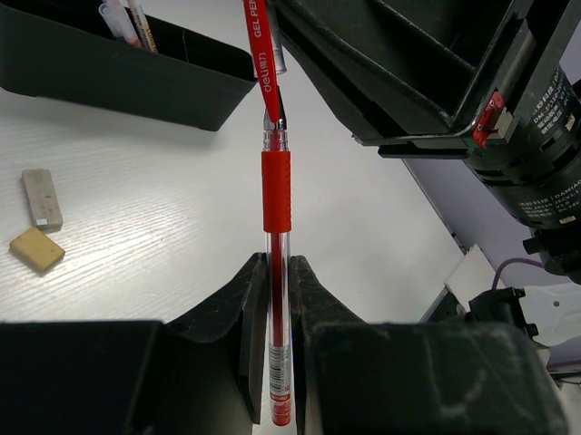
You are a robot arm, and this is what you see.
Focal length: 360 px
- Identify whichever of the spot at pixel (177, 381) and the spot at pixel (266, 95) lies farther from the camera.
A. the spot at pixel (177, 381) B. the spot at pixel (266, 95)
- B.
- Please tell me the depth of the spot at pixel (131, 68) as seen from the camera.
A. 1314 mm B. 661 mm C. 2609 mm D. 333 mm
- D.
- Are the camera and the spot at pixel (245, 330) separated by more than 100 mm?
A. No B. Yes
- A.
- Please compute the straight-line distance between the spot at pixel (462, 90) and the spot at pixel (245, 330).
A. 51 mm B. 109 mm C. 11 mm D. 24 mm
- B.
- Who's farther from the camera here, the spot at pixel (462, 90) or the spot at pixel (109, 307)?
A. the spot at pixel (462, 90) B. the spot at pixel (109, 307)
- B.
